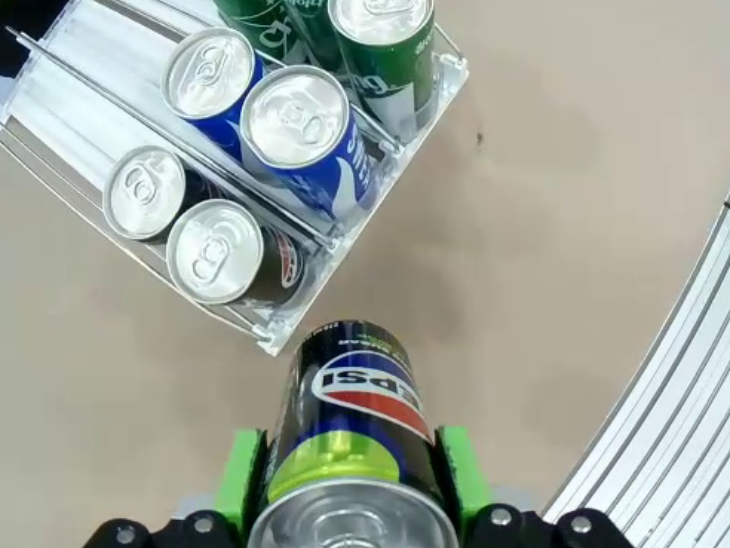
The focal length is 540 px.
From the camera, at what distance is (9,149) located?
424 millimetres

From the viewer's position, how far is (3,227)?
16.43 inches

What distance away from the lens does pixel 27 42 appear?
1.357 feet

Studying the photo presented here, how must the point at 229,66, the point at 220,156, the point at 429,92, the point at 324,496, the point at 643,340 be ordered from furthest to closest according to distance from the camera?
the point at 220,156, the point at 643,340, the point at 429,92, the point at 229,66, the point at 324,496

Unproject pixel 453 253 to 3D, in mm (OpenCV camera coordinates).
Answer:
(61, -15, 368)

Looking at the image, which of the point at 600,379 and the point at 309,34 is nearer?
the point at 309,34

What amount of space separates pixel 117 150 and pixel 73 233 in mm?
81

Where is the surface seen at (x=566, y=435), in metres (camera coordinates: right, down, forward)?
(0.142, 0.113, 0.346)

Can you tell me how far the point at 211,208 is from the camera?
0.257 metres

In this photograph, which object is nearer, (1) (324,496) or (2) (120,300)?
(1) (324,496)

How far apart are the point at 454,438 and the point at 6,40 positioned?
65.7 centimetres

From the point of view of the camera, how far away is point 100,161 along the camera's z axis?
401mm

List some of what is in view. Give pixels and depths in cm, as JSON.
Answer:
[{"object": "red-blue logo", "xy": [355, 400], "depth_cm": 13.5}]

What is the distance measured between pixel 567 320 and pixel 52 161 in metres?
0.444

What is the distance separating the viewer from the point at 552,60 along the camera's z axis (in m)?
0.371

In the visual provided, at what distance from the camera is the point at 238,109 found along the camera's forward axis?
0.247m

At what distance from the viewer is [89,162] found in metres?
0.402

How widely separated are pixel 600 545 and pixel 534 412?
27.4 centimetres
